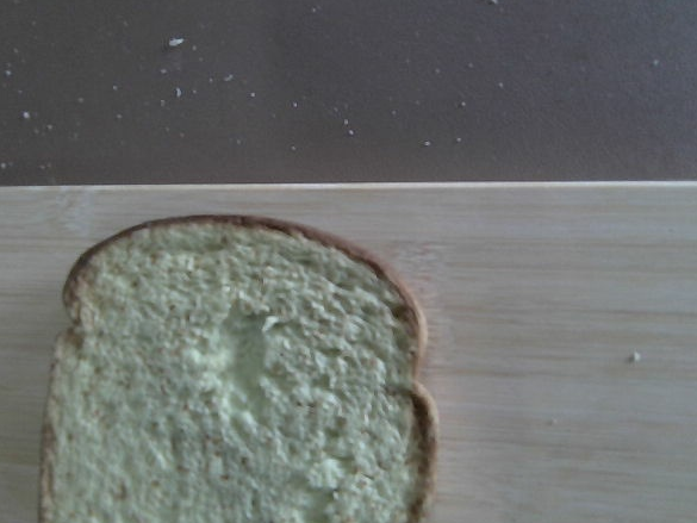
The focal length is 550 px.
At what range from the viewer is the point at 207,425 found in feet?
0.499

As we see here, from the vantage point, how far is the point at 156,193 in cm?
17.3

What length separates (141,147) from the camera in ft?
0.627

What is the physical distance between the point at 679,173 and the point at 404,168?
0.270 ft

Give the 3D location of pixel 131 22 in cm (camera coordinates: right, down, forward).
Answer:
(-7.5, -8.3, 19.0)

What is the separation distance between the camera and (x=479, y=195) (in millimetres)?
159

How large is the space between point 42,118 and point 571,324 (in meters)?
0.190

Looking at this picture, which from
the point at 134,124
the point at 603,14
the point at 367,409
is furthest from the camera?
the point at 134,124

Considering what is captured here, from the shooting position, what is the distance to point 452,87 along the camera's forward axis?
6.89 inches

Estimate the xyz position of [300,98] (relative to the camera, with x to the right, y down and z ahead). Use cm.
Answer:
(-1.6, -5.4, 18.2)

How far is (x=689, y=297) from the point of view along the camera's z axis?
0.498 feet

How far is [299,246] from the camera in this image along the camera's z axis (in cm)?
14.6

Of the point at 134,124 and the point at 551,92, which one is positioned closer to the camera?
the point at 551,92

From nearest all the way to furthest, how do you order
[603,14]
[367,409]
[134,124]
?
[367,409] < [603,14] < [134,124]

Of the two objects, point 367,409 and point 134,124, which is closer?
point 367,409

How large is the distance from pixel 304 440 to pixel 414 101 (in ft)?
0.356

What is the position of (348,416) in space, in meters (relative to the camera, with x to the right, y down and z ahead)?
(0.000, 0.041, 0.146)

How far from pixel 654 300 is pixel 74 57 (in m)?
0.204

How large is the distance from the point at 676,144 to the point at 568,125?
31 mm

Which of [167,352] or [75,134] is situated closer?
[167,352]

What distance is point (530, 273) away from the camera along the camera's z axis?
6.21 inches

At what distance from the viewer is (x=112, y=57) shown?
19.2 centimetres

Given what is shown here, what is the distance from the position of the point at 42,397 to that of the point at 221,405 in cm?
7.3
